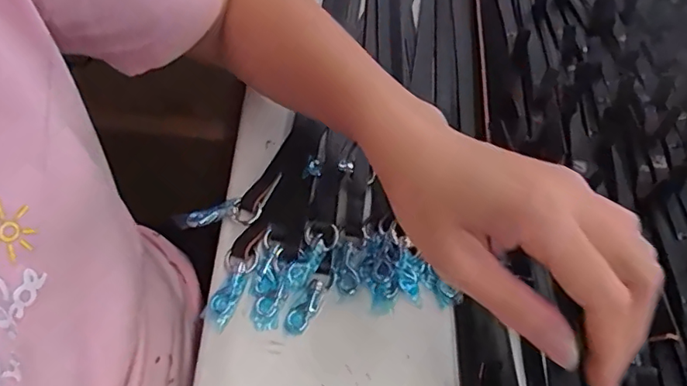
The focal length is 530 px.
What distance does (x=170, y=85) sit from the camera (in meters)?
0.758

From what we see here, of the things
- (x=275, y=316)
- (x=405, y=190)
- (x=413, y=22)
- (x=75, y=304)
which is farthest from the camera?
(x=413, y=22)

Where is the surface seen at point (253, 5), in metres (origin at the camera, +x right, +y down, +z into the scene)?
(-0.062, -0.129, 0.368)

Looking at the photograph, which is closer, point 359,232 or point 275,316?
point 275,316

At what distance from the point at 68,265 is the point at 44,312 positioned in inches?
1.11

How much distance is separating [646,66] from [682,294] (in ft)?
0.677

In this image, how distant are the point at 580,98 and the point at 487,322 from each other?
22.0 centimetres

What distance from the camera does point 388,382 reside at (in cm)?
33.4

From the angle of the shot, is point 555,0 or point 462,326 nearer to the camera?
point 462,326

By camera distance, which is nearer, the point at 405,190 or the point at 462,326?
the point at 405,190

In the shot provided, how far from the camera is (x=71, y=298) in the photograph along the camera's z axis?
0.994ft

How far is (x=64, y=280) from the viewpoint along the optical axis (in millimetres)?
299

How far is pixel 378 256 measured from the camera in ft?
1.225

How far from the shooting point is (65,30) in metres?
0.324

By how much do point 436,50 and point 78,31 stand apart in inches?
12.22

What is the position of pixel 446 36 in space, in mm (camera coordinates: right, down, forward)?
(100, -153, 517)

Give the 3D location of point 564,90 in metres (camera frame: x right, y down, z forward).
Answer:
(0.189, -0.088, 0.453)

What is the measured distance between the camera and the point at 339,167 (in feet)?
1.338

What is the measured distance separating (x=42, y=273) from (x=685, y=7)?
1.903 ft

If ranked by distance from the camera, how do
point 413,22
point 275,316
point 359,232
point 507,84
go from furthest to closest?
1. point 413,22
2. point 507,84
3. point 359,232
4. point 275,316

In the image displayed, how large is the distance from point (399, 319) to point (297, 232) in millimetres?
93

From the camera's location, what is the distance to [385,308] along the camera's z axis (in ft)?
1.191

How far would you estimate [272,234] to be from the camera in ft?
1.231
